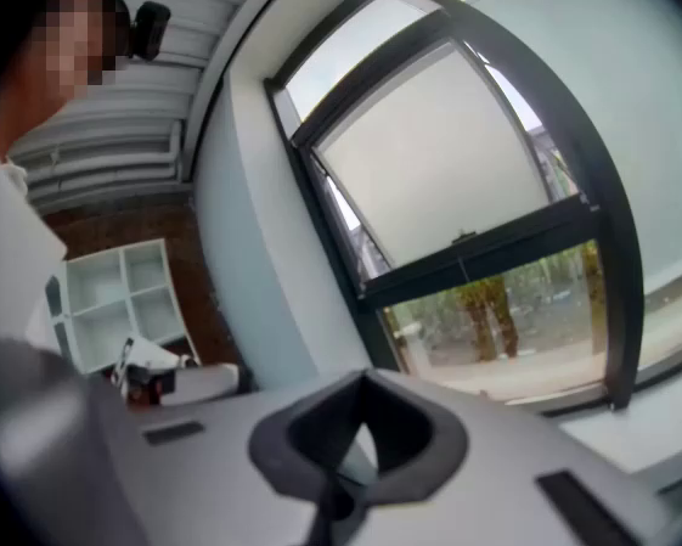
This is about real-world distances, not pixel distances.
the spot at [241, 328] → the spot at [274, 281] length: 700 millimetres
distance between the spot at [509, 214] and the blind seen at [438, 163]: 366 millimetres
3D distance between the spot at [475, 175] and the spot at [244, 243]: 963 millimetres
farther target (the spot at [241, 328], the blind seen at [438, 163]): The spot at [241, 328]
